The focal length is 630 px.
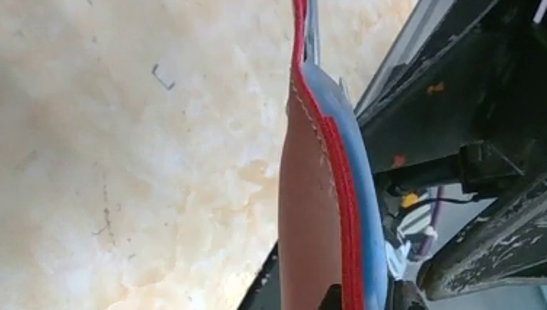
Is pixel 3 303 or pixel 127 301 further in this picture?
pixel 127 301

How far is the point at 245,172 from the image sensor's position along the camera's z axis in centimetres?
38.5

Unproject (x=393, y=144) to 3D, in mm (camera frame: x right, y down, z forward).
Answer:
(40, -3, 208)

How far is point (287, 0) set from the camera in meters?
0.449

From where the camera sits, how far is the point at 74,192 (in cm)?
29.2

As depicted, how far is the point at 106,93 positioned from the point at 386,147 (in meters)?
0.159

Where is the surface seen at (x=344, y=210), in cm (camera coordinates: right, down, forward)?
(1.3, 1.0, 11.7)

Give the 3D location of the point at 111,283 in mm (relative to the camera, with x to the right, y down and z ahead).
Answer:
(-73, 59, 297)

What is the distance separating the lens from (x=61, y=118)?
0.964 ft

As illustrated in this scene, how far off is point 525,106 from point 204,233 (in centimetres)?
19.3

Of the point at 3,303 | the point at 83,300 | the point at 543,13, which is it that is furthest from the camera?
the point at 83,300

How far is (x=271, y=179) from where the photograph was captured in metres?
0.405

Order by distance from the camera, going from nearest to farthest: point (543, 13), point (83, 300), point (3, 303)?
1. point (543, 13)
2. point (3, 303)
3. point (83, 300)

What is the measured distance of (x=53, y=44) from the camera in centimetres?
29.8

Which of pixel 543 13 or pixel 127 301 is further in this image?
pixel 127 301

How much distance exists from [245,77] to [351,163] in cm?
28.2

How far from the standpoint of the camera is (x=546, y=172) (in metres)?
0.161

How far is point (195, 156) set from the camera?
0.355 meters

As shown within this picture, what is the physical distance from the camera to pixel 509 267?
17.6 centimetres

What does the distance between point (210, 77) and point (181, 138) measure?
0.151 feet

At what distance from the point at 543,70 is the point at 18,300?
0.717 feet
